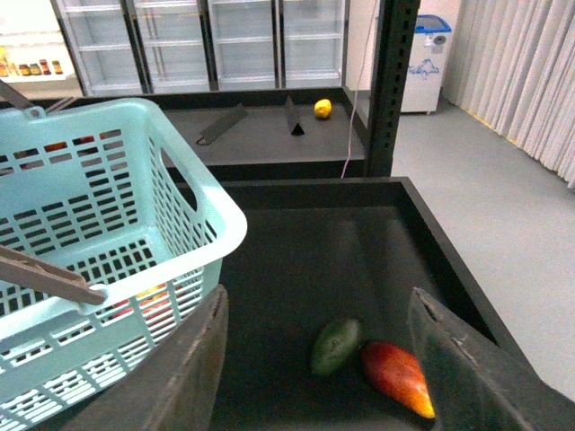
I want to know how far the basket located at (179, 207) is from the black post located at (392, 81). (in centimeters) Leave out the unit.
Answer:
56.5
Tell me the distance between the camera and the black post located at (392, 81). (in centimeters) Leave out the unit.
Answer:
75.4
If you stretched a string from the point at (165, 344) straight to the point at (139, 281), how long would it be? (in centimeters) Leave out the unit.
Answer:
19.3
